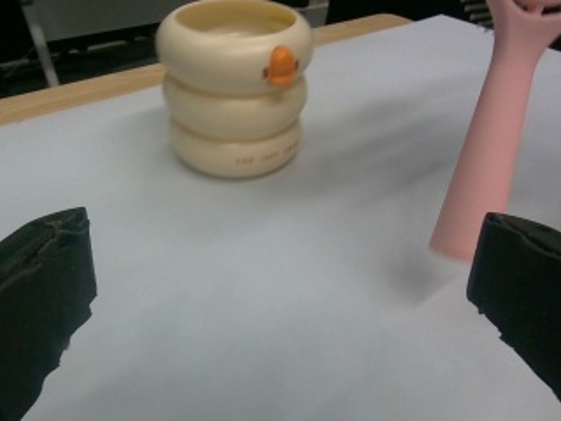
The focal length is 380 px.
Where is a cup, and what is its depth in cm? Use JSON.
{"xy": [237, 90], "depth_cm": 22.7}
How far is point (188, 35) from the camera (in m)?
0.221
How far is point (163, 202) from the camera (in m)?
0.259
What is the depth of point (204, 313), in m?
0.198
